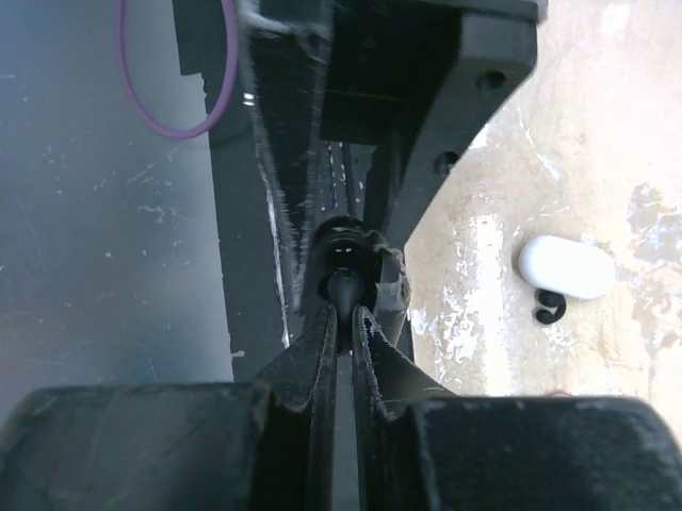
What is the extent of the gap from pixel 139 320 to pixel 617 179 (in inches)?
15.87

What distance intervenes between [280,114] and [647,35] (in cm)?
33.2

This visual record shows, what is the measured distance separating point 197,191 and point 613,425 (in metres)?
0.355

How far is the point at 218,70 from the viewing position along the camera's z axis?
33.9cm

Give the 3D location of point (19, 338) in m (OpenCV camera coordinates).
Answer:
(-0.296, 0.068, 0.372)

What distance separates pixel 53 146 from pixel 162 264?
0.143 m

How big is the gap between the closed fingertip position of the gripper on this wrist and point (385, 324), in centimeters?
1.5

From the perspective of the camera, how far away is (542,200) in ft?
1.058

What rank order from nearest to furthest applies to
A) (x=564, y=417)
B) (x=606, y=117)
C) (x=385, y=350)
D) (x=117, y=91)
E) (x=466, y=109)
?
(x=564, y=417)
(x=385, y=350)
(x=466, y=109)
(x=606, y=117)
(x=117, y=91)

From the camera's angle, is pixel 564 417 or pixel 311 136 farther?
pixel 311 136

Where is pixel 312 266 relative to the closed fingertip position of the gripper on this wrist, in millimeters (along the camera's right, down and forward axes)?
(-12, -16, 10)

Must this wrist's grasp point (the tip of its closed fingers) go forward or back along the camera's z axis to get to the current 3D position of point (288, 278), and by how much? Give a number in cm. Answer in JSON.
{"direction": "forward", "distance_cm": 19.2}

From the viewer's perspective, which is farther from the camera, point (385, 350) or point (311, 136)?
point (311, 136)

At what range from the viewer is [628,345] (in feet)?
1.049

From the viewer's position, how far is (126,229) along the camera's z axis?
356 millimetres

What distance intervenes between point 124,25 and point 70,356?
0.948 ft

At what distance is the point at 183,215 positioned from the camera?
349 mm

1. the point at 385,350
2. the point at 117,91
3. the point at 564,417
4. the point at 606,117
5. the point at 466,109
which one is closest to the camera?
the point at 564,417

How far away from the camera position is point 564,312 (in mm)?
320

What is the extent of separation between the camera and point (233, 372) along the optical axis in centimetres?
35.0

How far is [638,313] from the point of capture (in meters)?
0.318

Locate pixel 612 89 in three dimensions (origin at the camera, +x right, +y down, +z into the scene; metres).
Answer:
(0.199, -0.130, 0.313)

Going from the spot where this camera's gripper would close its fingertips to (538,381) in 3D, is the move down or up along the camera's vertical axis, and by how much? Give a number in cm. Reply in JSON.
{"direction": "down", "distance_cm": 7.7}

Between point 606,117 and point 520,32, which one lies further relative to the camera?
point 606,117

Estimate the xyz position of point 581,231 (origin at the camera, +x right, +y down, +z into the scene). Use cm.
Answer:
(17.8, -2.3, 32.0)

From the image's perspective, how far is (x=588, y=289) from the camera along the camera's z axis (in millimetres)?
300

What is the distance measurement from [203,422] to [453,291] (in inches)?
12.45
